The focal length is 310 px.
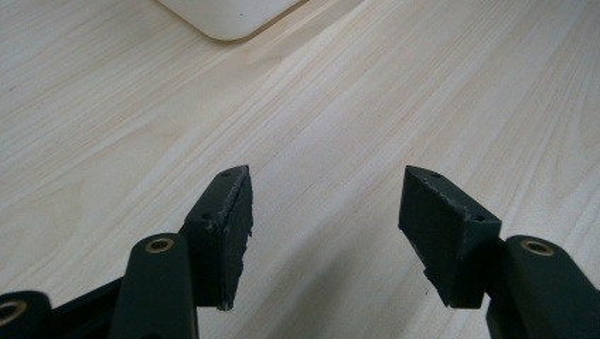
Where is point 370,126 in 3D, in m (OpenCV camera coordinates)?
(0.039, -0.024, 0.170)

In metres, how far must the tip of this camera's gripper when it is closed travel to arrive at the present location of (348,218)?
0.037

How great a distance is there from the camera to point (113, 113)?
0.177 m

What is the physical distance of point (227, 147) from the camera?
6.47 inches

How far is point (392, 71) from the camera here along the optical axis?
18.9 cm

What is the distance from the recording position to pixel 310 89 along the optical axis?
0.183 metres

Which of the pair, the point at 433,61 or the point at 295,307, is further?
the point at 433,61

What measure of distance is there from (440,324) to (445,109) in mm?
113

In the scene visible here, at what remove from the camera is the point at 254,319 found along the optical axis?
0.125 m

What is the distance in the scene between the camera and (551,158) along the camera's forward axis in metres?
0.158

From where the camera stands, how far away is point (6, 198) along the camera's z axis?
0.500 feet

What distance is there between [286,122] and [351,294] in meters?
0.095

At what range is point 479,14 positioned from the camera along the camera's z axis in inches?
8.40

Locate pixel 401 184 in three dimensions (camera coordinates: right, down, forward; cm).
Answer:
(5.0, 0.7, 15.3)

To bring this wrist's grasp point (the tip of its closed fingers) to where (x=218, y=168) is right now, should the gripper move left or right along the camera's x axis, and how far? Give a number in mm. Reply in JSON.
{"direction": "left", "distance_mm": 52}

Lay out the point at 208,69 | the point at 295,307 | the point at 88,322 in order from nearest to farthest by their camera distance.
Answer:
1. the point at 88,322
2. the point at 295,307
3. the point at 208,69

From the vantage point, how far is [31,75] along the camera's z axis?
192mm

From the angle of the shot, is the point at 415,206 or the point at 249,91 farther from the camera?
the point at 249,91

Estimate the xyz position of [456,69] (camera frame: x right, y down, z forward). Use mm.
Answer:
(96, -62, 189)

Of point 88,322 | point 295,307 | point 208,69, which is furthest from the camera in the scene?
point 208,69

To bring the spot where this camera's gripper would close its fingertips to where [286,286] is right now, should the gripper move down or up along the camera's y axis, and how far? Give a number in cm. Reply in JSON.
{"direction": "down", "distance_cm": 4.2}

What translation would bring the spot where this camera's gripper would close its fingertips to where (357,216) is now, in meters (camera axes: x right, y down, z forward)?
(0.017, 0.015, 0.032)

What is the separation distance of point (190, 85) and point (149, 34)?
0.195 ft

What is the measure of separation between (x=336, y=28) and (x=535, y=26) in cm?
13.5

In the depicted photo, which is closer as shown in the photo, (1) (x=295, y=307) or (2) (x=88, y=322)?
(2) (x=88, y=322)

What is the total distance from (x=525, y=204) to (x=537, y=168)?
0.075 ft
